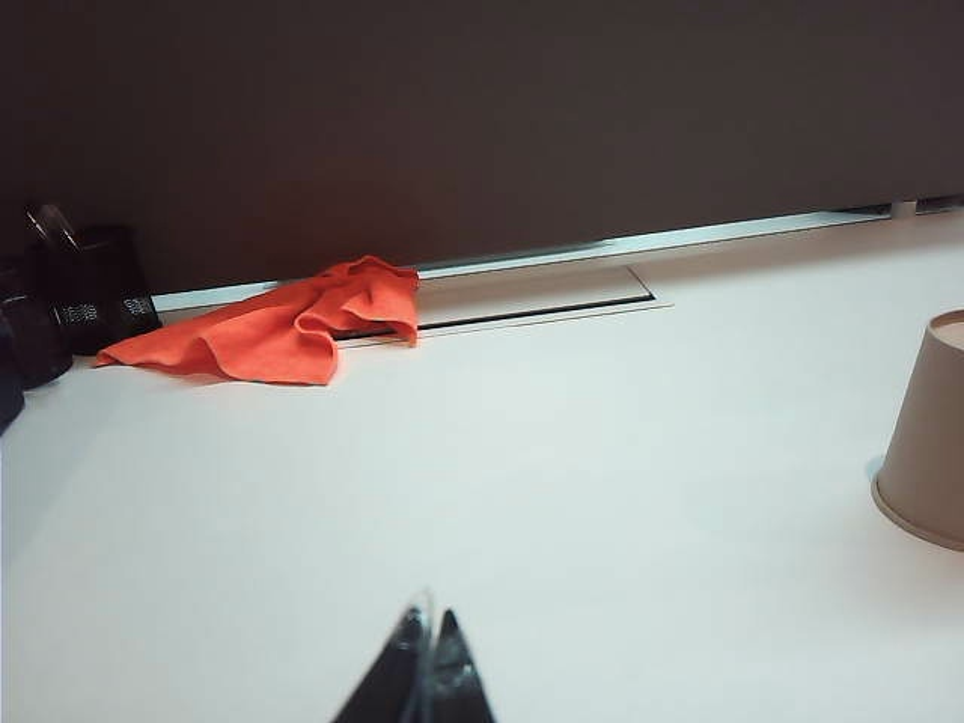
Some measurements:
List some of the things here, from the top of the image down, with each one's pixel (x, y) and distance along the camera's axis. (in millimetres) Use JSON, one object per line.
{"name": "black mesh pen holder", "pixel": [95, 288], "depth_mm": 602}
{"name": "orange cloth", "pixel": [285, 333], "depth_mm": 589}
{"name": "brown paper cup", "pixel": [919, 485], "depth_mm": 318}

